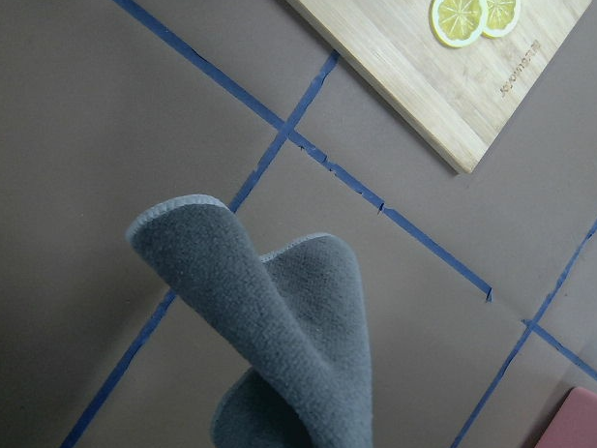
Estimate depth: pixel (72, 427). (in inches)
15.5
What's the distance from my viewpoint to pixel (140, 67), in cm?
36.5
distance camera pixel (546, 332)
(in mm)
563
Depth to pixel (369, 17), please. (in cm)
40.5
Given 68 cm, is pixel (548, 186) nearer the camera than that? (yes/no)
yes
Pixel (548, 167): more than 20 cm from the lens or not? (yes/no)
yes
